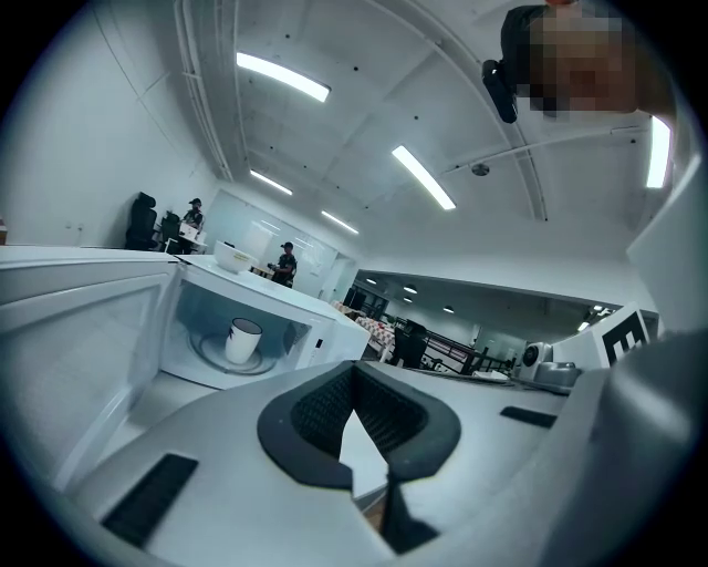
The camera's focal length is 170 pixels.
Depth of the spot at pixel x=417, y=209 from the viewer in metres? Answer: ~3.86 m.
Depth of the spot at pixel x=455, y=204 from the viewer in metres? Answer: ~2.01 m.
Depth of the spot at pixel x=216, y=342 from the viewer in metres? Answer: ~0.36 m.
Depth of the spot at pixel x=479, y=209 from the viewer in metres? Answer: ~2.74 m.
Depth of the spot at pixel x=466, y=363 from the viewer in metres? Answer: ~2.20 m.
